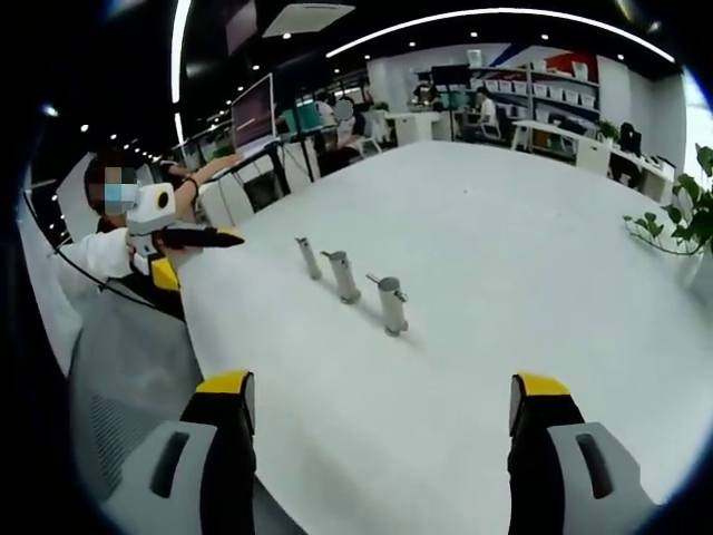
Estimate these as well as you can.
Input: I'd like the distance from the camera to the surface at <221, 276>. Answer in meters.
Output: The surface at <221, 276> sits about 0.390 meters away.
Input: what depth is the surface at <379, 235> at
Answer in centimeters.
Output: I'd estimate 39.2 centimeters.
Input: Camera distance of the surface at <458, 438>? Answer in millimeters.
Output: Approximately 146 millimeters.
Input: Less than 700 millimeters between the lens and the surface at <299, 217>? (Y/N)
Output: Y.
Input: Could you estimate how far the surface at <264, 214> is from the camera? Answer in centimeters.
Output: Roughly 59.1 centimeters from the viewpoint.
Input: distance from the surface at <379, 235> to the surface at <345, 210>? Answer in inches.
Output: 5.8 inches or so.
